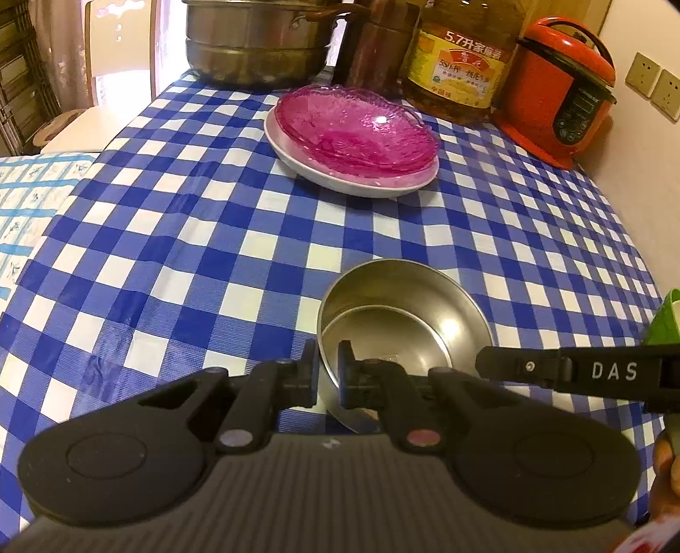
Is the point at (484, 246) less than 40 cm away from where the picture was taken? Yes.
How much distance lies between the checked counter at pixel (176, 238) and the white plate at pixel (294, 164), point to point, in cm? Roughly 12.3 cm.
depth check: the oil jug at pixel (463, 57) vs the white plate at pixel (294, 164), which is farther The oil jug.
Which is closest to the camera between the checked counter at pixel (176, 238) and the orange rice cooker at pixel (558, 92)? The checked counter.
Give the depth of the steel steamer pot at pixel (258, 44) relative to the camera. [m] Roughly 0.358 m.
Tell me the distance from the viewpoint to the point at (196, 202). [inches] Roughly 10.5 in.
